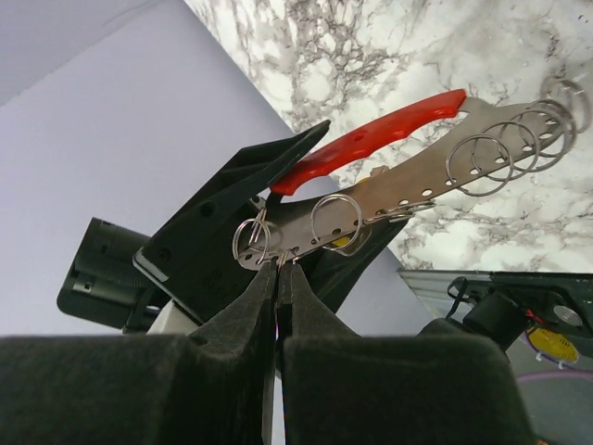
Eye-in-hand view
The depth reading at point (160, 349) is 3 cm.
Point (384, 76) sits 40 cm from the camera.
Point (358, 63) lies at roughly 42 cm from the camera.
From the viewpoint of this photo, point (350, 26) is 38 cm away.
